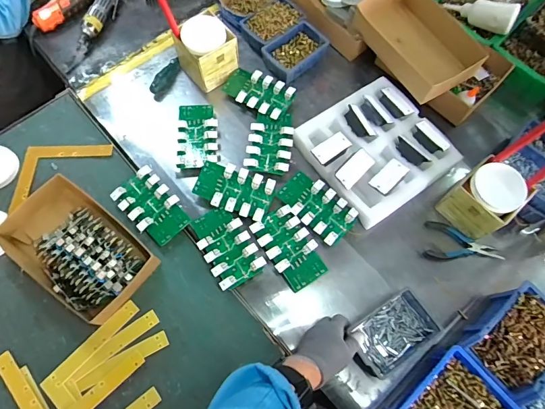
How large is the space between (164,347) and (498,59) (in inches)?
35.93

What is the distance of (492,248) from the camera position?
74.6 cm

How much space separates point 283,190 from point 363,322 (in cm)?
29.5

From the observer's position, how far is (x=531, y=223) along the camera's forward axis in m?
0.780

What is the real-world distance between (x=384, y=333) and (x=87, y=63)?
2.862 feet

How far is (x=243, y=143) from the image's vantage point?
31.83 inches

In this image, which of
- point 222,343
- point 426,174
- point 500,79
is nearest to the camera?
point 222,343

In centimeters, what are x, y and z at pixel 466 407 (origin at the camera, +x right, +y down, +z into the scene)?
(31.9, 33.5, 61.9)

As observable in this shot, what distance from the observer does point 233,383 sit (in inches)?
19.60

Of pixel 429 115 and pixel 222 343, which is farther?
pixel 429 115

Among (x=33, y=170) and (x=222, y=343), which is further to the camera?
(x=33, y=170)

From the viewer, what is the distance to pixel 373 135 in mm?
790

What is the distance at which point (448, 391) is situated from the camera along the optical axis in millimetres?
628

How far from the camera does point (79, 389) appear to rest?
2.097 feet

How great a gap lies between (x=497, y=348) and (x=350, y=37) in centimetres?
70.2

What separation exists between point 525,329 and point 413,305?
6.94 inches

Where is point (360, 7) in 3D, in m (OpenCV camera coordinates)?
(0.189, -0.424, 0.809)

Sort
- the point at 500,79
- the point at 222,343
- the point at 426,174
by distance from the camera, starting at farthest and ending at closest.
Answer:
the point at 500,79 > the point at 426,174 > the point at 222,343

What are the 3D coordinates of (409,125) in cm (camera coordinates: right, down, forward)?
(28.9, -16.5, 79.1)

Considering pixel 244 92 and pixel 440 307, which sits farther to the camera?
pixel 244 92

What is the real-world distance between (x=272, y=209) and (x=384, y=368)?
353 mm

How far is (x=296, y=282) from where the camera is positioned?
70.7 centimetres

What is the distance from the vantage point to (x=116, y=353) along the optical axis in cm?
66.4
